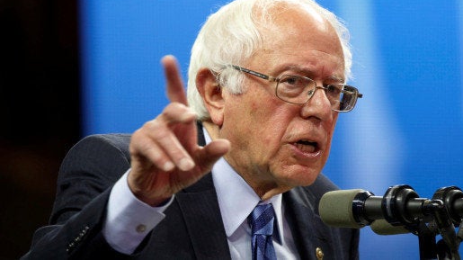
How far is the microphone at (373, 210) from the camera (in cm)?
365.5
